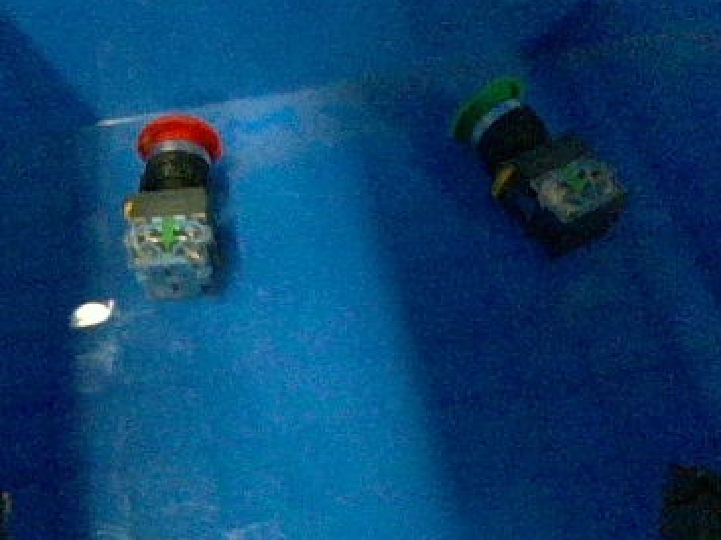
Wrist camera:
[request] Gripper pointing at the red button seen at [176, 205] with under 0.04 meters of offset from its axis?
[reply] No
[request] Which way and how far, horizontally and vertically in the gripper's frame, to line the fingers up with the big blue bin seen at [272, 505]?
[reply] Left by 0.007 meters, down by 0.134 meters
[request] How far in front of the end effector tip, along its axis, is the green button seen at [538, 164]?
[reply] 0.247 meters
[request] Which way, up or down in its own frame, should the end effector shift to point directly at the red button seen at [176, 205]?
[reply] Down
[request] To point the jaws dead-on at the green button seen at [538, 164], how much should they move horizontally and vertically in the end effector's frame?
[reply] Right by 0.106 meters, down by 0.042 meters
